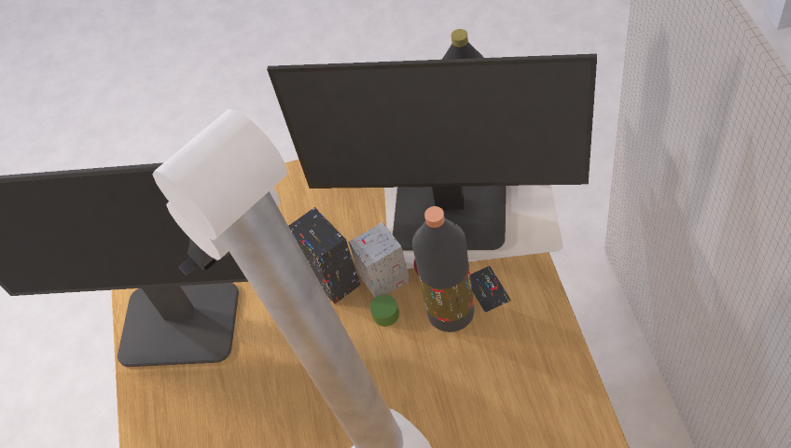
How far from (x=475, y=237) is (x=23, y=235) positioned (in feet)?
2.64

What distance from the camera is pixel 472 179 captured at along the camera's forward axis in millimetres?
1659

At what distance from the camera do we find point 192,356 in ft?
5.42

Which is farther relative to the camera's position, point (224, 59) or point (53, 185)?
point (224, 59)

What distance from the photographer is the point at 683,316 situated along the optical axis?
6.528 ft

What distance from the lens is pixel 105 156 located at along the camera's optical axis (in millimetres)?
2994

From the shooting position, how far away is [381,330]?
164.1cm

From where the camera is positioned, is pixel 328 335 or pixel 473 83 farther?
pixel 473 83

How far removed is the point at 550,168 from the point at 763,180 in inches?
14.37

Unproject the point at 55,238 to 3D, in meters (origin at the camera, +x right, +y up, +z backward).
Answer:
(-0.557, -0.024, -1.458)

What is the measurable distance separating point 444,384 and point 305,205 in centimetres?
49.6

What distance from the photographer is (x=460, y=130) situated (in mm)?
1546

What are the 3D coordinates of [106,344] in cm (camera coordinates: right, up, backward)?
(-83.4, -34.9, -257.0)

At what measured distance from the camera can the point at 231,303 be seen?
5.600 feet

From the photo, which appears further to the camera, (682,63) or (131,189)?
(682,63)

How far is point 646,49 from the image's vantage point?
1.76 m

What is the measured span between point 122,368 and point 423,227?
2.185ft
